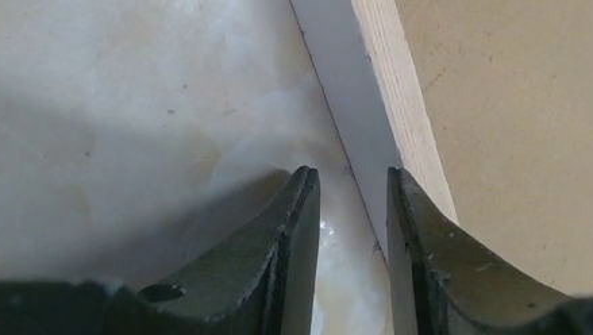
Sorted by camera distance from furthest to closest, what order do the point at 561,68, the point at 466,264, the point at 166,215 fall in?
the point at 561,68, the point at 166,215, the point at 466,264

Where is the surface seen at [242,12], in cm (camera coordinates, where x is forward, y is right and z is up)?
(13.4, -1.2, 3.6)

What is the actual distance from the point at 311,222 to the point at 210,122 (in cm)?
3.3

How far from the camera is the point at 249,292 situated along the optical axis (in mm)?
76

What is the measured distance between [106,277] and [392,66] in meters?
0.079

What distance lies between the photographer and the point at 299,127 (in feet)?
0.494

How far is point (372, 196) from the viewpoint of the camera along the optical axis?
0.166m

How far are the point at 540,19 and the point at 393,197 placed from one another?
11.7 centimetres

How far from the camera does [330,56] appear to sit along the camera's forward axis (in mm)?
143

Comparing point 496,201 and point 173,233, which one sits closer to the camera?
point 173,233

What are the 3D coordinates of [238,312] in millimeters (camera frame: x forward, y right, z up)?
(66, -6, -15)

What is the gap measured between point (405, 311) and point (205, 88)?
0.208 feet

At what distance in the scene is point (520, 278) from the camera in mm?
81

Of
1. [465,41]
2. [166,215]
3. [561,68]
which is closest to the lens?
[166,215]

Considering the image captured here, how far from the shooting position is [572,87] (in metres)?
0.235

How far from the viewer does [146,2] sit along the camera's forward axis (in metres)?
0.118

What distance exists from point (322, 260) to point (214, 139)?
5.0cm

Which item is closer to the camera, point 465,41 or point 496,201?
point 465,41

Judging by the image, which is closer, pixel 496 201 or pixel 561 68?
pixel 496 201

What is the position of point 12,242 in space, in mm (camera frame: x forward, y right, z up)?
(110, -50, -13)

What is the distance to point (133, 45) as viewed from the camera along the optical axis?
118mm

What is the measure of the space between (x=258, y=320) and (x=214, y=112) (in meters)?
0.067

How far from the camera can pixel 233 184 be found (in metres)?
0.140
